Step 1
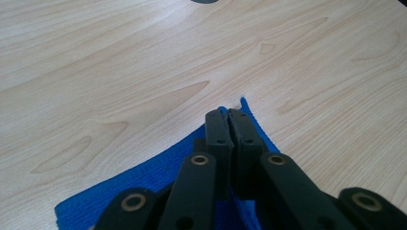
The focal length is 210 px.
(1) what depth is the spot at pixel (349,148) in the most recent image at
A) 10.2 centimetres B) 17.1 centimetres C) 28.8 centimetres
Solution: B)
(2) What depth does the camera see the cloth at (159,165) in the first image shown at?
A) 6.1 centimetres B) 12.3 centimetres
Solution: B)
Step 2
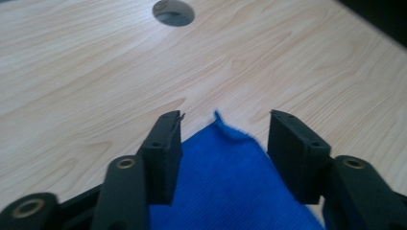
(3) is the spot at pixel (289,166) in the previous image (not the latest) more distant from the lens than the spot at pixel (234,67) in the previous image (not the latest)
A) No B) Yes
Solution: A)
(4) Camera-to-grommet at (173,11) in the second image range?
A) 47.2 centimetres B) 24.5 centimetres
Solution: B)
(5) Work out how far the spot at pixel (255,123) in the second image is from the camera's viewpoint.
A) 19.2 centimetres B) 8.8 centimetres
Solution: A)
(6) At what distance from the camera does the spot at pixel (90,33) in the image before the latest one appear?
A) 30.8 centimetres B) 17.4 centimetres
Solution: B)
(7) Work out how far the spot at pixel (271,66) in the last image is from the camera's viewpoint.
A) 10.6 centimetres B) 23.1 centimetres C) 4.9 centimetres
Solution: B)
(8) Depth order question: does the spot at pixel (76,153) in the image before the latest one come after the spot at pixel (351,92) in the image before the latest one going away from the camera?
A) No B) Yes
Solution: A)
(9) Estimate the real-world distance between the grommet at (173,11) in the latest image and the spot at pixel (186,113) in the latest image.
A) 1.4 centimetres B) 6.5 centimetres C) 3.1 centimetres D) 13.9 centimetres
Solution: D)
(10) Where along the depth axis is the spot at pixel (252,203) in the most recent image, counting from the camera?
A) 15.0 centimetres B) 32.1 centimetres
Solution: A)
